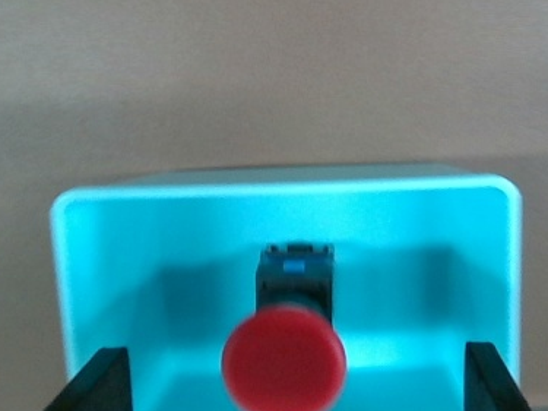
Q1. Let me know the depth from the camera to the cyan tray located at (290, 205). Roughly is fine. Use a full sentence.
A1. The distance from the camera to the cyan tray located at (290, 205) is 245 mm.

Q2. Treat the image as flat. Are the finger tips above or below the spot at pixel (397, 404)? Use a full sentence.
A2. The finger tips appear above the spot at pixel (397, 404) in the image.

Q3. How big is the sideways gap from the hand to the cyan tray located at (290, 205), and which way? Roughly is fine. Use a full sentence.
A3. The lateral move that lines the hand up with the cyan tray located at (290, 205) is 10 mm left.

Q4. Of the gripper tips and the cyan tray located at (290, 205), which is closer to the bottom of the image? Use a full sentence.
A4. The gripper tips are nearer the bottom of the image than the cyan tray located at (290, 205).

